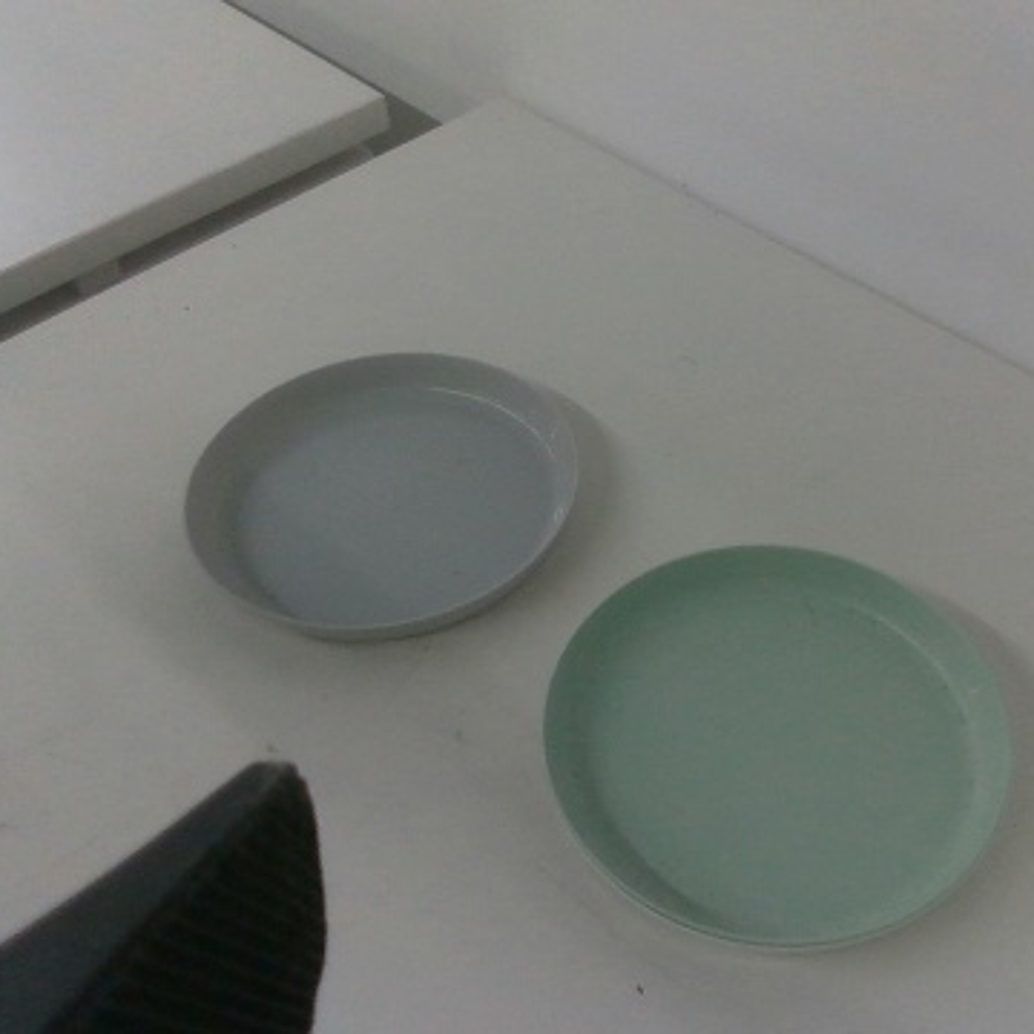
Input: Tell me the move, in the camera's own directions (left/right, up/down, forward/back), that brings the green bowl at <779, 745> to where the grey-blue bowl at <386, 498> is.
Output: Left 18.2 cm; up 10.3 cm; forward 9.7 cm
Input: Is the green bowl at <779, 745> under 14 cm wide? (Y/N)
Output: N
